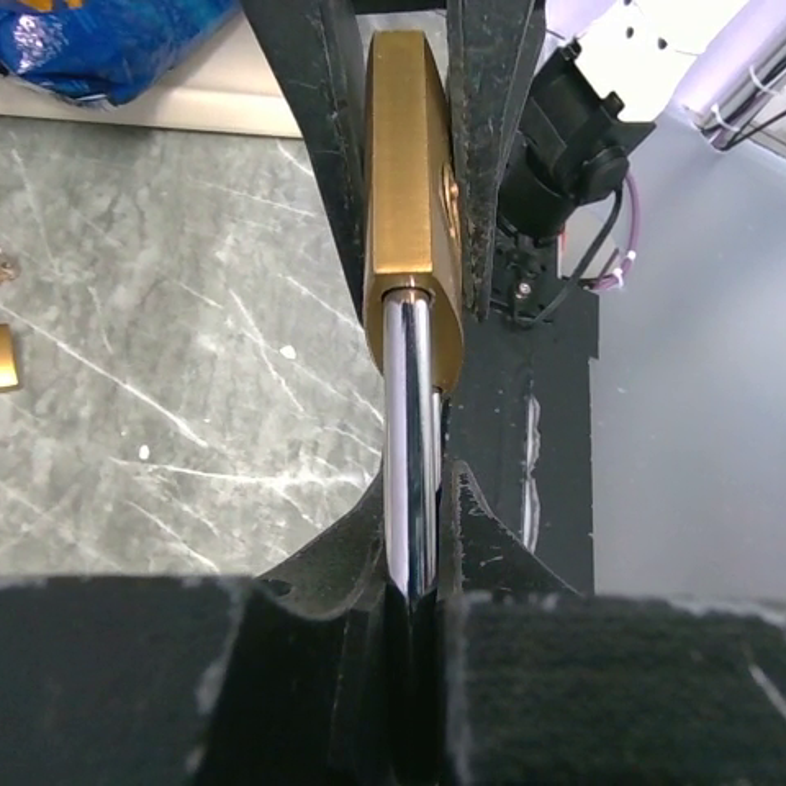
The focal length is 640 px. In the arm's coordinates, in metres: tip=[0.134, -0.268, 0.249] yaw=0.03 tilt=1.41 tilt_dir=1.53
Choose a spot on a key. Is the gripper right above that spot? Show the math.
Key: at (5, 269)
Going straight down, the gripper lands at: (277, 629)
Offset right in the image ≈ -0.182 m
Offset up in the image ≈ 0.179 m
Image right, in the arm's axes = (cos(yaw), sin(yaw)) = (cos(0.03), sin(0.03)) = (1.000, 0.030)
Image up, in the arm's axes = (-sin(yaw), cos(yaw)) = (-0.030, 1.000)
Move = offset right × image right + offset up × image up = -0.182 × (1.000, 0.030) + 0.179 × (-0.030, 1.000) = (-0.187, 0.174) m
Goal = tip + move = (0.134, -0.268) + (-0.187, 0.174) = (-0.053, -0.094) m
Distance to move = √((-0.187)² + 0.174²) = 0.255 m
Lined up (within 0.02 m)? 0.255 ≥ 0.02, so no
